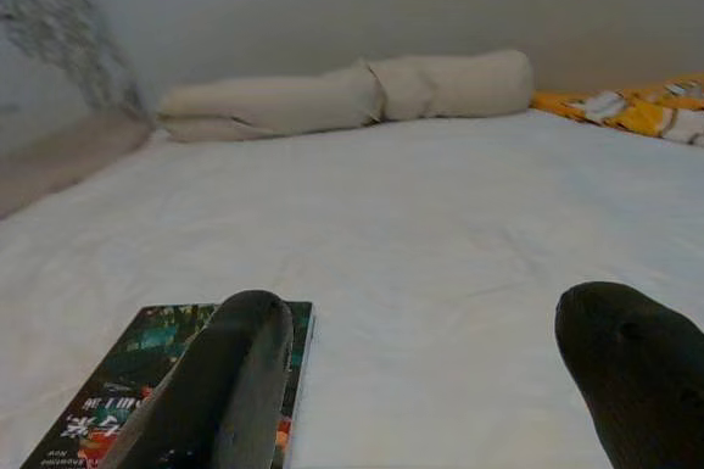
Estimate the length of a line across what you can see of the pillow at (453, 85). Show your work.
Actual size ≈ 32.8 cm
Edges: (384, 90), (532, 81)
Size in pixels = sqrt((532 - 384)^2 + (90 - 81)^2) = 148 px
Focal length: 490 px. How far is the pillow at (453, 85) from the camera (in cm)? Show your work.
Depth = focal length * actual size / size in pixels = 490 * 32.8 / 148 = 108.6 cm
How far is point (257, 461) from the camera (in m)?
0.08
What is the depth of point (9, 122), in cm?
81.7
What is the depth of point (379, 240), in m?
0.55
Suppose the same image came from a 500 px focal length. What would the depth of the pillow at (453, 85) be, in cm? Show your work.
Depth = focal length * actual size / size in pixels = 500 * 32.8 / 148 = 110.8 cm
